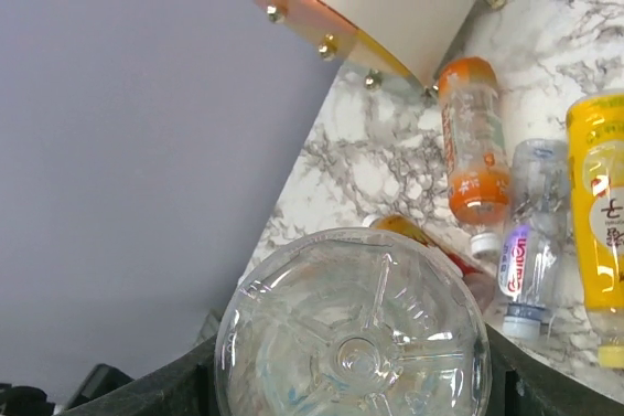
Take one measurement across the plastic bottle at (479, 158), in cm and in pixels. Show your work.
Actual size ~ 5.7 cm
Endpoints: (447, 162), (505, 156)
Size in the image = sqrt((505 - 447)**2 + (162 - 156)**2) = 58 px
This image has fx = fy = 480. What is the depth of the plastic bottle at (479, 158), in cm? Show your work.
Distance from the camera = focal length * actual size / size in the image = 480 * 5.7 / 58 = 47.2 cm
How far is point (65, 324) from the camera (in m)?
0.741
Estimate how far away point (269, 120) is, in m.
0.795
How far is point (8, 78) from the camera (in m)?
0.584
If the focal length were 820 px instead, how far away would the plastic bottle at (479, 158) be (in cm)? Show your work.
Distance from the camera = focal length * actual size / size in the image = 820 * 5.7 / 58 = 80.6 cm
